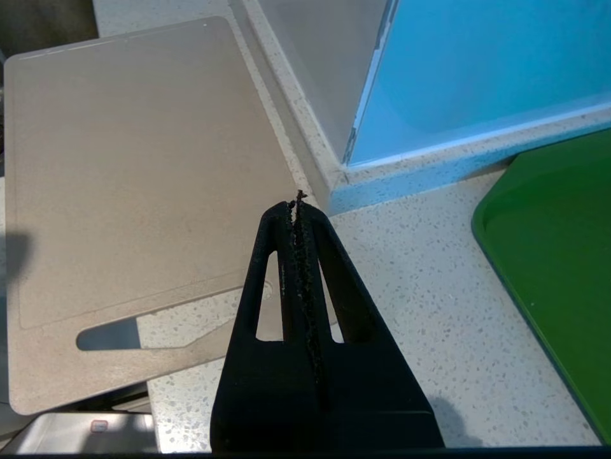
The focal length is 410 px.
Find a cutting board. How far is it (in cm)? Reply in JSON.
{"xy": [149, 174], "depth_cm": 36.9}
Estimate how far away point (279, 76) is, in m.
0.38
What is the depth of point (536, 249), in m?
0.34
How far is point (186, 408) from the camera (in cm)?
28.1
